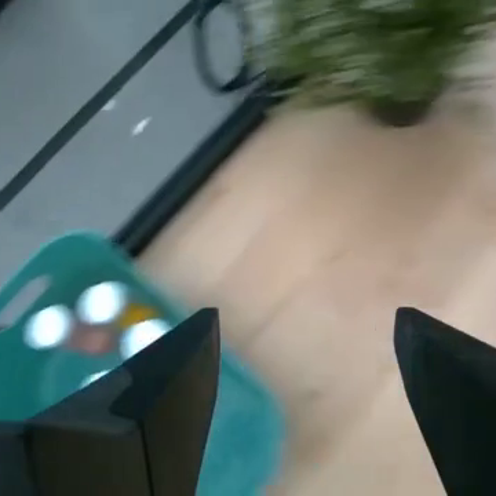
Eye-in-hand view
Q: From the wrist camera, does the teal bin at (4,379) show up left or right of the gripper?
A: left
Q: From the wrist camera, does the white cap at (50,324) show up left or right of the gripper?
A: left
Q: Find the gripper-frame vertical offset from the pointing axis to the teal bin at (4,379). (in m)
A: down 0.133
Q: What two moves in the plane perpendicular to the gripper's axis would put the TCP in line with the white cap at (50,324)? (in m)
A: left 0.151, then down 0.085
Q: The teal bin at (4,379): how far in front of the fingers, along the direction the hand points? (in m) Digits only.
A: 0.162
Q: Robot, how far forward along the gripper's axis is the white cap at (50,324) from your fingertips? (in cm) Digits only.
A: 15.3
